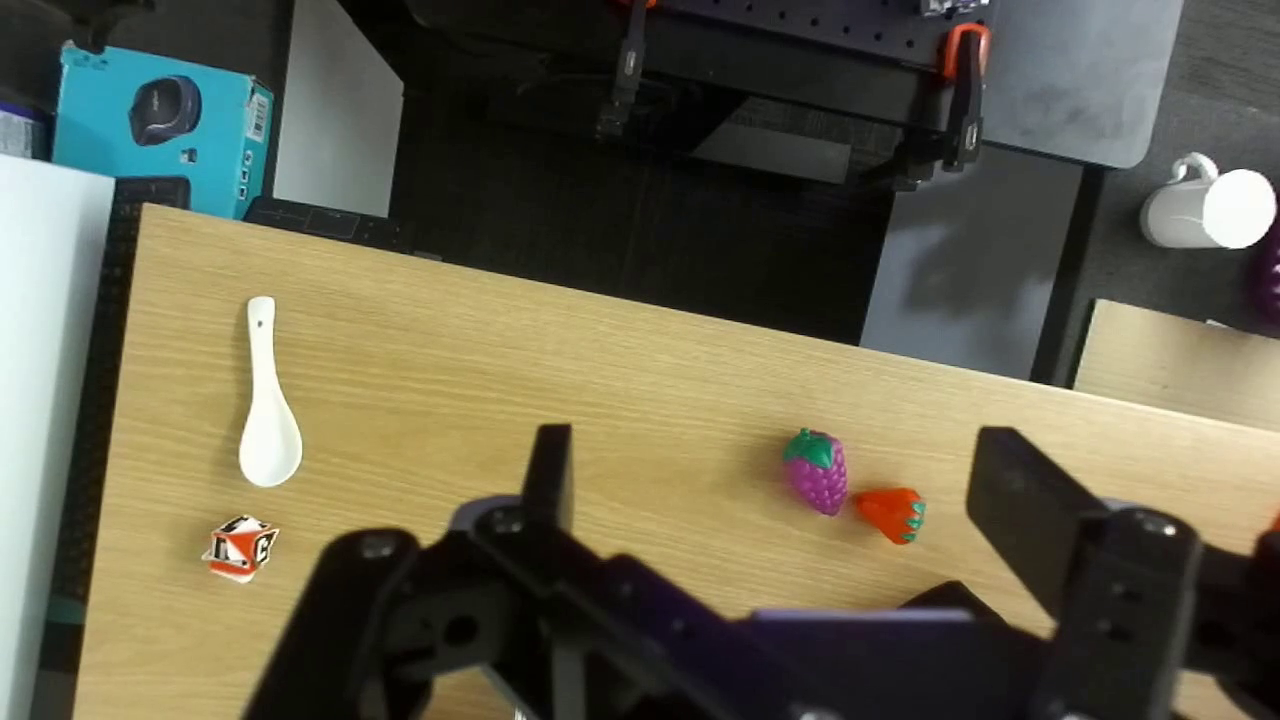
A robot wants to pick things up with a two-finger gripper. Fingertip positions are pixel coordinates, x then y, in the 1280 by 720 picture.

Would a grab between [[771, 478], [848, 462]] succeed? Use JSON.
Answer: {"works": true}

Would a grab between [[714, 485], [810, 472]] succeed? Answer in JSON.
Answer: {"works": false, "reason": "finger_hits_object"}

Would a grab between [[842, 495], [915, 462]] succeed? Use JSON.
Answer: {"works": false, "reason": "slips"}

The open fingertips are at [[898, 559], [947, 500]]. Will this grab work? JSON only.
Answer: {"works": false, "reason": "misses"}

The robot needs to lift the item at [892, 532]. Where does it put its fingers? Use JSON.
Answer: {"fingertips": [[868, 538], [913, 476]]}

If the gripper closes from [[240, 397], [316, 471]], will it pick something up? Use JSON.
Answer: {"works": true}

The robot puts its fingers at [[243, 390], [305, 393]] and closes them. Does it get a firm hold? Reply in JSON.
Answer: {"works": true}

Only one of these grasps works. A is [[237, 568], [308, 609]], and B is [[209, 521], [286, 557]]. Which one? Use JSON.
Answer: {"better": "B", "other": "finger_hits_object"}

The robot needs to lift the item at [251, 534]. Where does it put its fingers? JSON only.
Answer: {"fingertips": [[219, 511], [278, 571]]}

